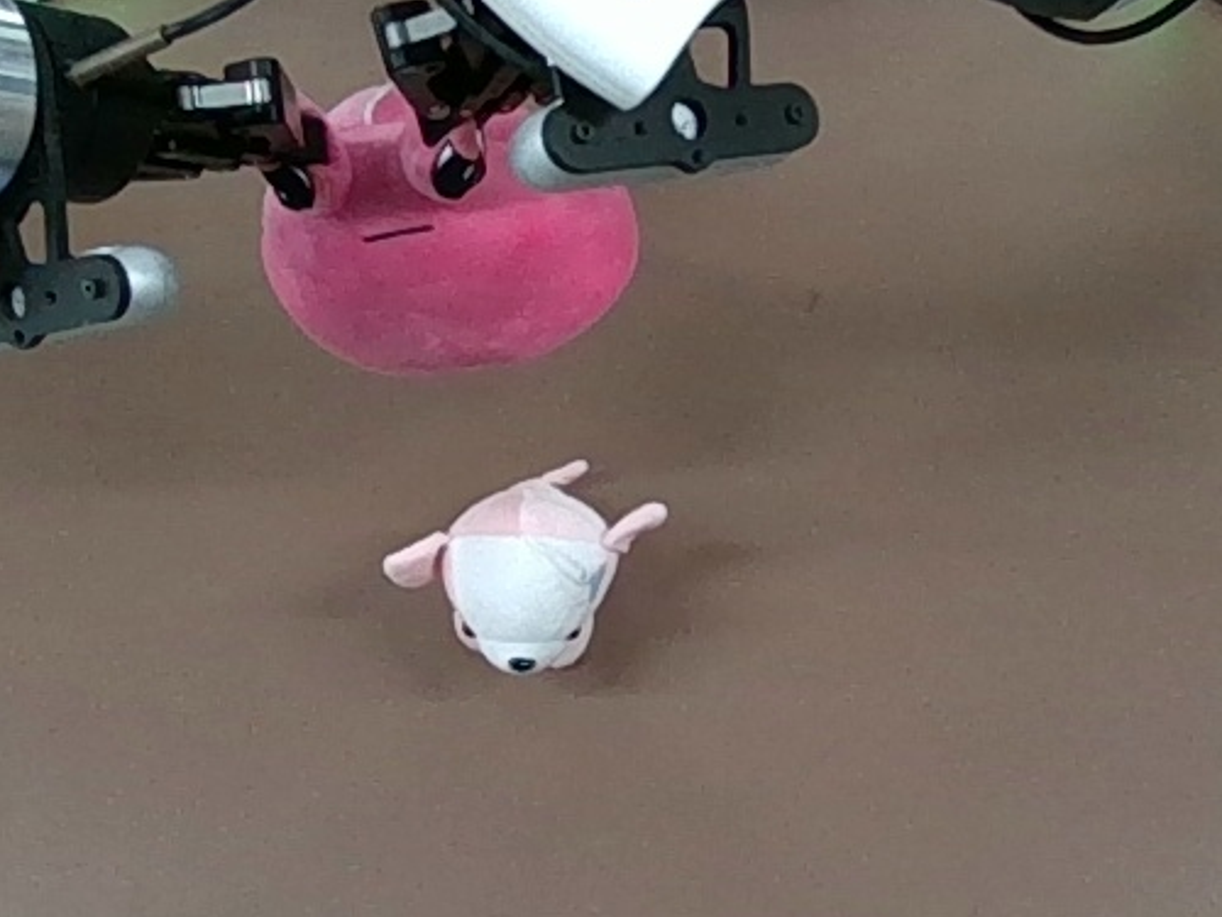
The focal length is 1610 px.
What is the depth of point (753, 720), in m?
1.085
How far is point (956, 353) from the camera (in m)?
1.182
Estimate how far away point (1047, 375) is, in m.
1.169
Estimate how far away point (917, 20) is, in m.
1.282
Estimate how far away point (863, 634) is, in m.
1.104
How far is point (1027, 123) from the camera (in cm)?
125.3
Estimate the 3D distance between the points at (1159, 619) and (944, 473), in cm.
17.7
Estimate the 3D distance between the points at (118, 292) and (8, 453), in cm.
65.0
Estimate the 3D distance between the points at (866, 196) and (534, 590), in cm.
47.3
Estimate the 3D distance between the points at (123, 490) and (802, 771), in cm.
51.9
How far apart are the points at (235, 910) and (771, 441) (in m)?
0.486
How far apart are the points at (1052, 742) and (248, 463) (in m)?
0.594
